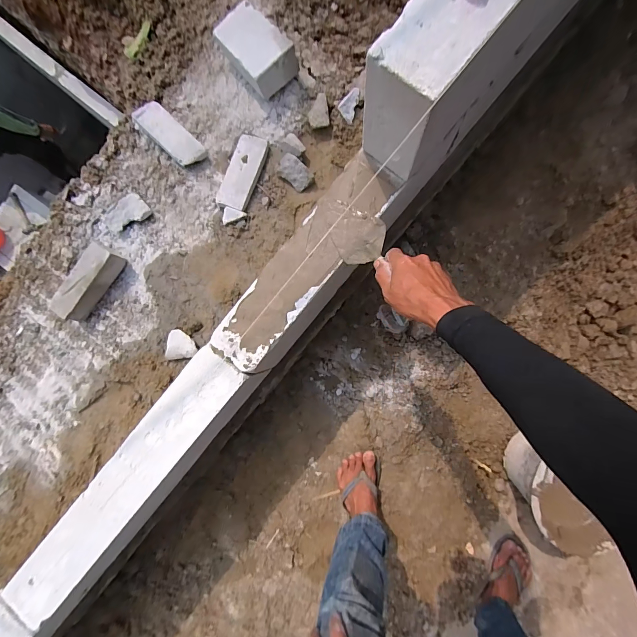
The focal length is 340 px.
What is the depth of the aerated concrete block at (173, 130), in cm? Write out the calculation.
Edges: (140, 107), (198, 162)
Physical size ~ 20.9 cm
Size in pixels = sqrt((198 - 140)**2 + (162 - 107)**2) = 80 px
Depth = focal length * physical size / size in pixels = 340 * 20.9 / 80 = 88.8 cm
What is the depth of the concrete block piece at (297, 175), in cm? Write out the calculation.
Edges: (280, 159), (311, 185)
Physical size ~ 10.0 cm
Size in pixels = sqrt((311 - 280)**2 + (185 - 159)**2) = 40 px
Depth = focal length * physical size / size in pixels = 340 * 10.0 / 40 = 85.0 cm
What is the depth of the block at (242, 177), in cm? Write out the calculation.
Edges: (257, 137), (229, 207)
Physical size ~ 19.3 cm
Size in pixels = sqrt((257 - 229)**2 + (207 - 137)**2) = 75 px
Depth = focal length * physical size / size in pixels = 340 * 19.3 / 75 = 87.5 cm
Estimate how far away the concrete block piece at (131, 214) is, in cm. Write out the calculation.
Edges: (106, 227), (145, 202)
Physical size ~ 12.0 cm
Size in pixels = sqrt((145 - 106)**2 + (227 - 202)**2) = 46 px
Depth = focal length * physical size / size in pixels = 340 * 12.0 / 46 = 88.7 cm
